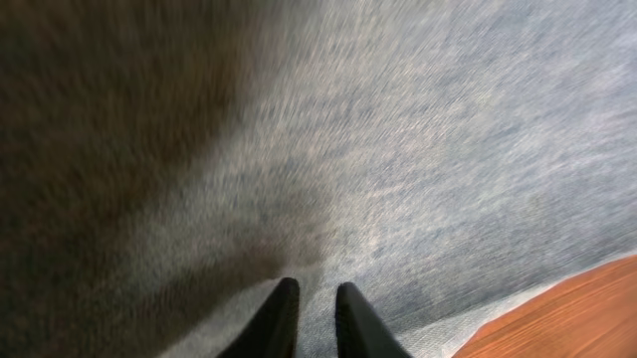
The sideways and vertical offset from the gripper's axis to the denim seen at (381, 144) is 2.2 cm to the right and 3.5 cm up.
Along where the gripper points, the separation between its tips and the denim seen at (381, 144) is 3.2 cm.
